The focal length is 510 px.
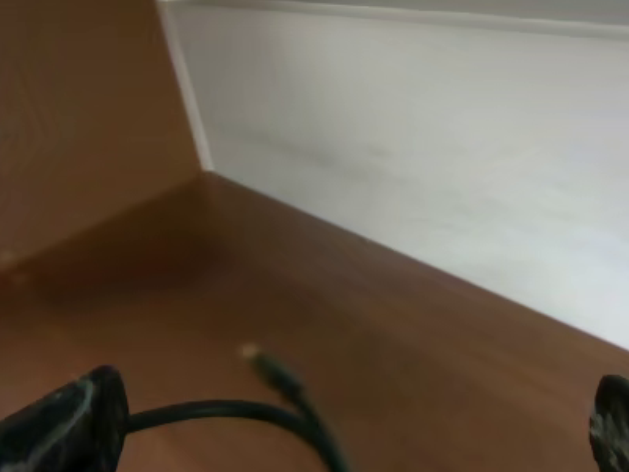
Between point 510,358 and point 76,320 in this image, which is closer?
point 510,358

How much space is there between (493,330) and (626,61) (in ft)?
1.176

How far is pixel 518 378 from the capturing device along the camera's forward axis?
1.921 ft

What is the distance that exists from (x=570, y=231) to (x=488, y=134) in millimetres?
150

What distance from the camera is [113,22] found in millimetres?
919

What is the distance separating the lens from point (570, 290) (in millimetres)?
611

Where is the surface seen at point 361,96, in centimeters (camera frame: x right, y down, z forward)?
(6.8, -19.9, 71.7)

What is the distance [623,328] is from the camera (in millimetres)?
579

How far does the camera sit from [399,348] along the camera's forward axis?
65.3 centimetres

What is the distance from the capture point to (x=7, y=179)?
0.902 m

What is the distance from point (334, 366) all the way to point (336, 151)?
344 millimetres

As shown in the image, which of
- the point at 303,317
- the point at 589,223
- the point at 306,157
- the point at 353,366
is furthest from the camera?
the point at 306,157

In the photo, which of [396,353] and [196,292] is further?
[196,292]

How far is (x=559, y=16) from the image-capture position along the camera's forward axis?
0.477m

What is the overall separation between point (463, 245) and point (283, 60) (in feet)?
1.321

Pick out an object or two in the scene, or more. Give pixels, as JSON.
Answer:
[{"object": "thin cable", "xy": [261, 410]}]

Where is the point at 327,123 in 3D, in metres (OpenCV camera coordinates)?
(0.021, -0.178, 0.800)

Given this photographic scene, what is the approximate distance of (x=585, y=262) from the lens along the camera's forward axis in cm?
57.6
